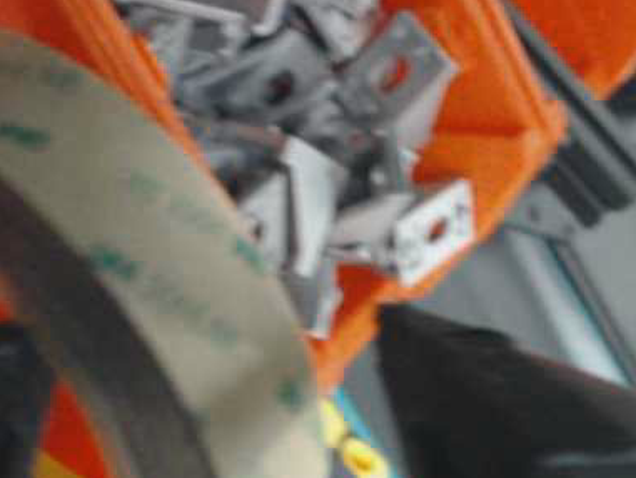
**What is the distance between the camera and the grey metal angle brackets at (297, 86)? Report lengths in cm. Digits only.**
26.9

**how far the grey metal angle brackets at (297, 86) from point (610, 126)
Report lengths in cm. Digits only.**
10.8

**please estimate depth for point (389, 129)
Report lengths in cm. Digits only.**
25.4

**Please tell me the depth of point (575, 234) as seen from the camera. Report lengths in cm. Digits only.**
77.8

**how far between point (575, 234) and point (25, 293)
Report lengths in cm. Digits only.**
67.1

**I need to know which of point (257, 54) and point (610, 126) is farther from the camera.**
point (610, 126)

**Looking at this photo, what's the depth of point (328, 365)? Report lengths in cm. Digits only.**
27.3

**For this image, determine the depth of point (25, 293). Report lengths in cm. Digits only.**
14.6

